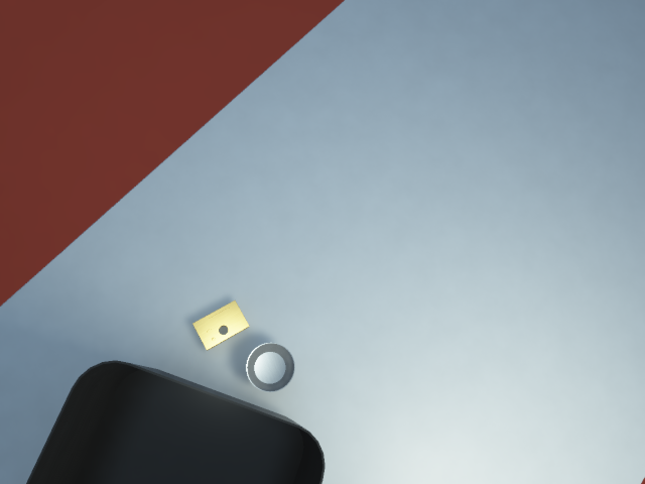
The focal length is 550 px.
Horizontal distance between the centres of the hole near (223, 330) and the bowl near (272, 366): 0.116 m
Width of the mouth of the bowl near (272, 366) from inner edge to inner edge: 0.089 m
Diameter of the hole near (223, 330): 0.019 m
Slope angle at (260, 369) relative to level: 1°
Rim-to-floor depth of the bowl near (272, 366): 0.032 m
